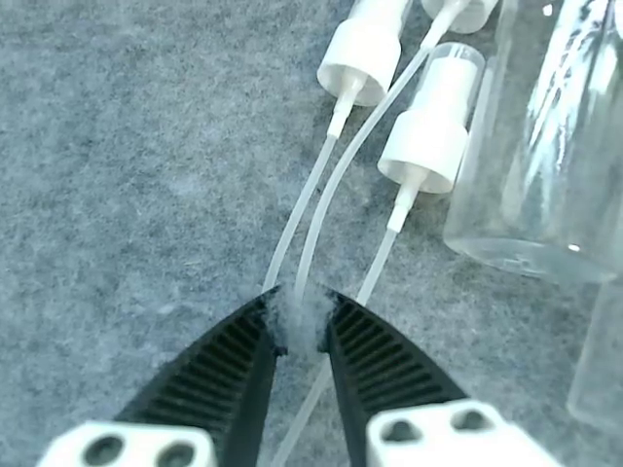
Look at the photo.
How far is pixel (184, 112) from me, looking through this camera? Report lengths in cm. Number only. 15.9
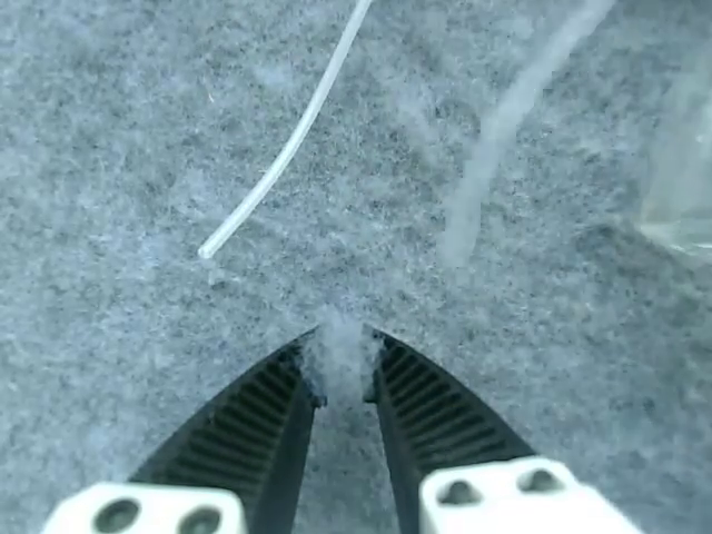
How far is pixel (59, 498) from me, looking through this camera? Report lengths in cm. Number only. 13.9
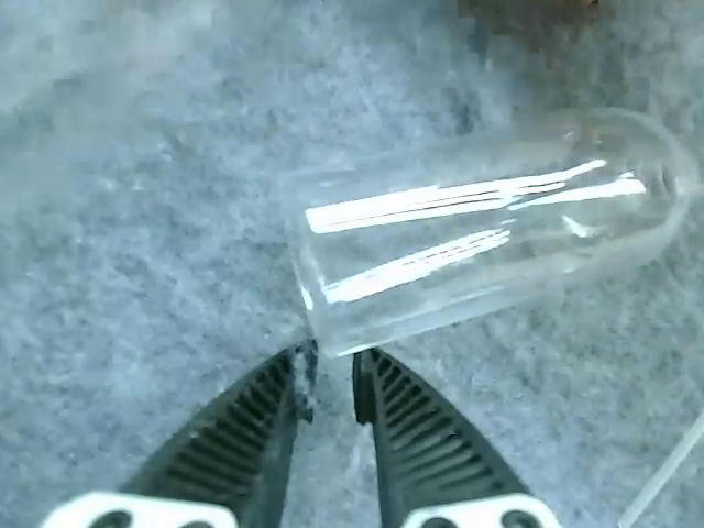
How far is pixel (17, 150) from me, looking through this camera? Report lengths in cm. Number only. 11.9
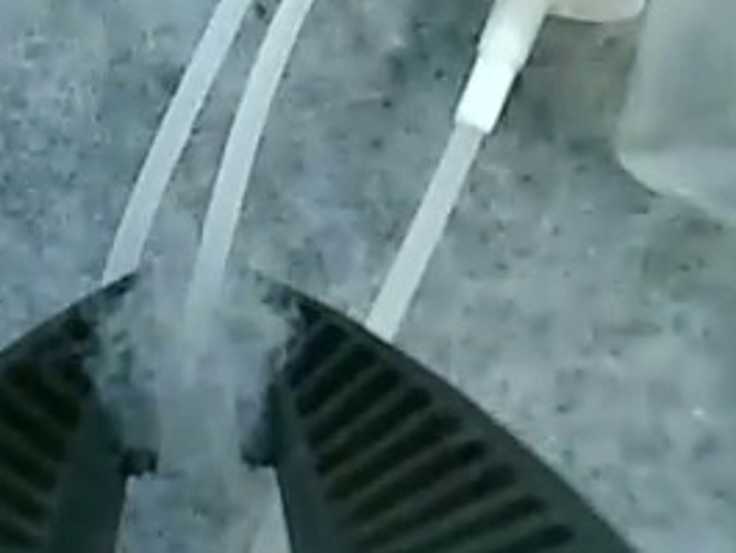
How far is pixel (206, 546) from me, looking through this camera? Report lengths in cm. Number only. 14.1
